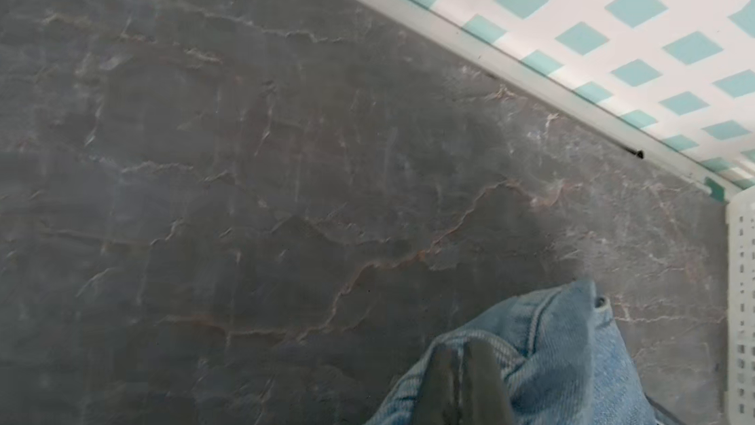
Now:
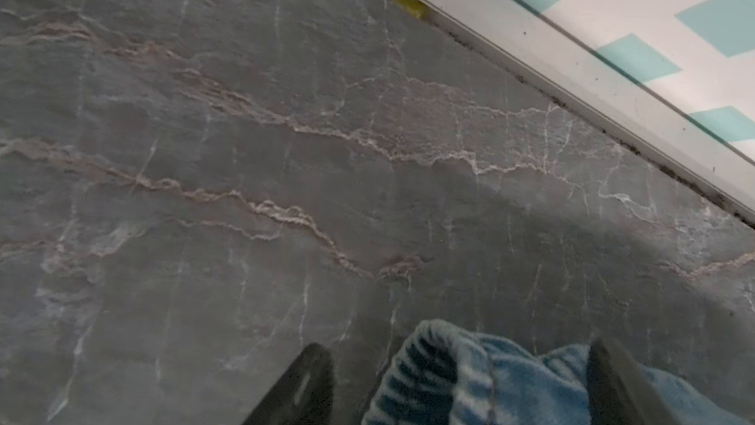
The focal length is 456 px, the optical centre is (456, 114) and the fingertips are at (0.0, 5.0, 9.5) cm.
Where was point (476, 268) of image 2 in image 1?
[318, 90]
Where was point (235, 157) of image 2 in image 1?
[174, 27]
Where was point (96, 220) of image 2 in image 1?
[101, 53]
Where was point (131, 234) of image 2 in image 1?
[120, 61]
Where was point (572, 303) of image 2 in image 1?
[379, 112]
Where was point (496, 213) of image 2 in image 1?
[328, 62]
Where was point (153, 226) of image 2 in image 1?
[132, 58]
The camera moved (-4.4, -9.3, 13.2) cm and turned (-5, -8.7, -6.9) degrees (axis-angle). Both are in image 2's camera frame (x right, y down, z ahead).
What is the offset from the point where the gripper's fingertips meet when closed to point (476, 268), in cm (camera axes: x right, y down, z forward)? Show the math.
Same point in image 1: (318, 90)
Lens distortion: small
Without the rotation = (318, 90) rotated by (5, 8.7, 6.9) degrees = (396, 39)
Parallax in y = 39 − 268 = -229 px
Pixels from centre = 39 − 114 = -75 px
Depth = (focal length × move down − pixels from centre × move ahead) ÷ parallax = (456 × (-9.3) − (-75) × 13.2) ÷ (-229) = (-4240.8 − (-990)) ÷ (-229) = -3250.8 ÷ (-229) = 14.2 cm
Right of the camera ≈ 0.6 cm
Down from the camera ≈ 4.5 cm
Offset = (right, down, depth) − fingertips = (0.6, 4.5, 14.2) − (0.0, 5.0, 9.5) = (0.6, -0.5, 4.7) cm
Would the fingertips close on that exact spot? no
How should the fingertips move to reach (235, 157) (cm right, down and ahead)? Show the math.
Same point in image 1: (174, 27)
Lens distortion: small
Without the rotation = (174, 27) rotated by (5, 8.7, 6.9) degrees = (271, -35)
Parallax in y = -35 − 157 = -192 px
Pixels from centre = -35 − 114 = -149 px
Depth = (focal length × move down − pixels from centre × move ahead) ÷ parallax = (456 × (-9.3) − (-149) × 13.2) ÷ (-192) = (-4240.8 − (-1966.8)) ÷ (-192) = -2274 ÷ (-192) = 11.8 cm
Right of the camera = (x − centre x) × depth ÷ focal length = (235 − 456) × 11.8 ÷ 456 = -5.7 cm
Down from the camera = (y − centre y) × depth ÷ focal length = (157 − 114) × 11.8 ÷ 456 = 1.1 cm
Offset = (right, down, depth) − fingertips = (-5.7, 1.1, 11.8) − (0.0, 5.0, 9.5) = (-5.7, -3.9, 2.3) cm
Would the fingertips close on that exact spot? no
